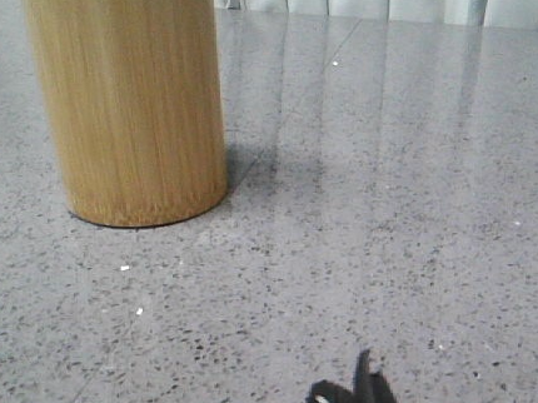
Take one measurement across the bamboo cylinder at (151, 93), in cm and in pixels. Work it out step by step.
True size ≈ 7.6 cm
Endpoints: (44, 103), (219, 88)
Size in the image = √((219 − 44)² + (103 − 88)²) = 176 px
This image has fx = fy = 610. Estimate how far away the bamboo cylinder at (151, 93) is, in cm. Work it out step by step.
Depth = focal length × true size ÷ size in the image = 610 × 7.6 ÷ 176 = 26.3 cm
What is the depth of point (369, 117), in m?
0.44
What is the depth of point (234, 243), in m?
0.28
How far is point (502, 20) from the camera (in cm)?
70.5
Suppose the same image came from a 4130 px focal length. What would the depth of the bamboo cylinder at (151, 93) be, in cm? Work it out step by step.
Depth = focal length × true size ÷ size in the image = 4130 × 7.6 ÷ 176 = 178.3 cm
